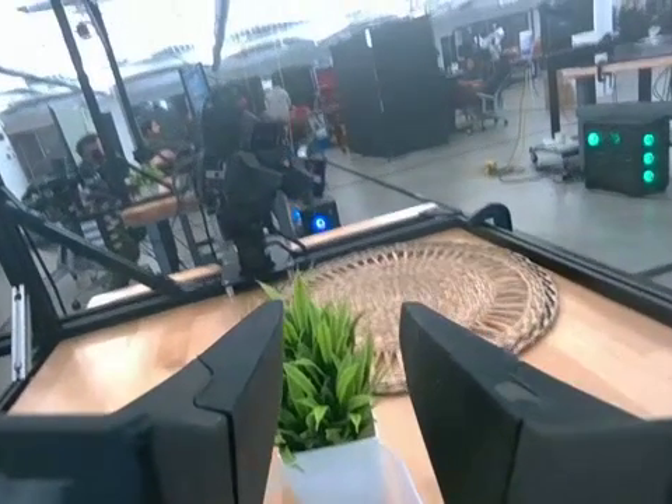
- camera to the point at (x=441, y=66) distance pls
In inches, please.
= 201.2
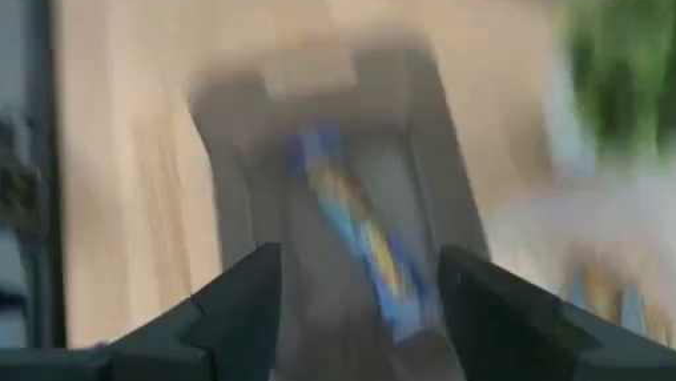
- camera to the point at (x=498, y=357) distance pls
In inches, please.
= 3.1
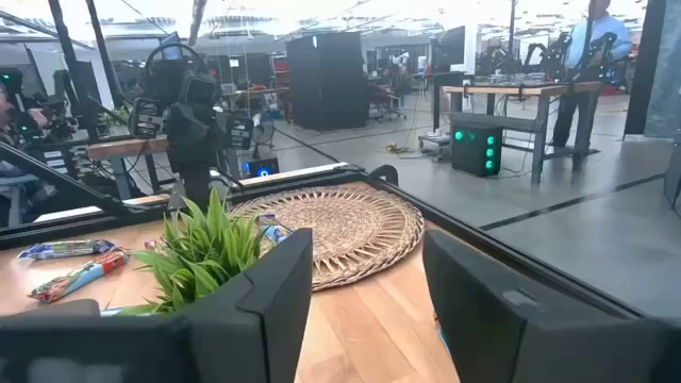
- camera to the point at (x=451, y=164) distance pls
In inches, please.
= 150.5
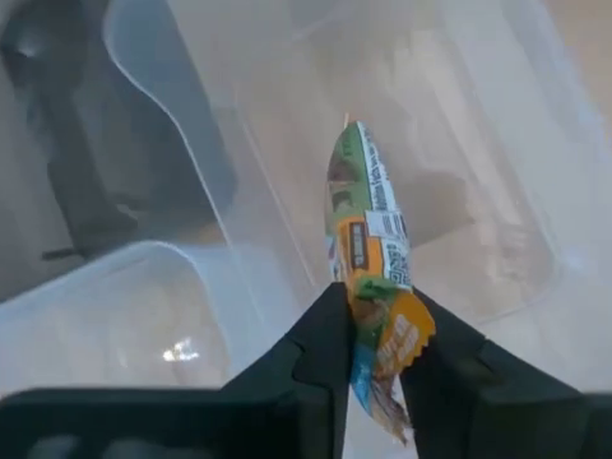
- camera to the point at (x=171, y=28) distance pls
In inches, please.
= 9.3
